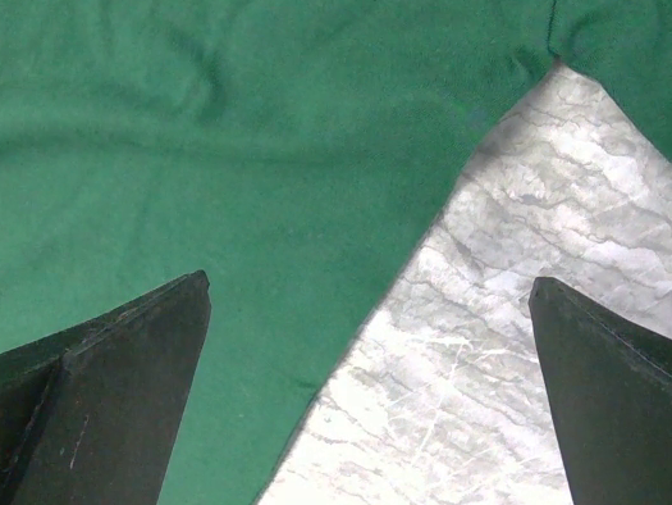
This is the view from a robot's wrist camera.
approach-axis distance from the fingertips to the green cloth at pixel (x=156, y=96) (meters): 0.10
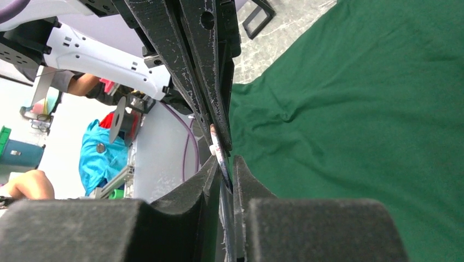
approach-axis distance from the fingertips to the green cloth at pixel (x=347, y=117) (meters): 0.15
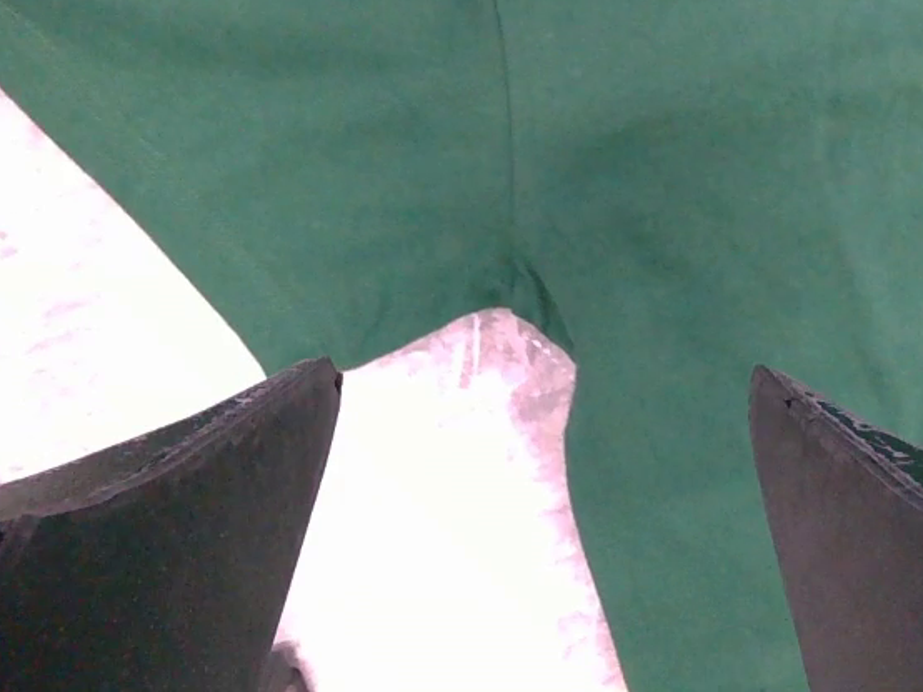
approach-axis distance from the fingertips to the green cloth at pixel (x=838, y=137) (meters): 0.13
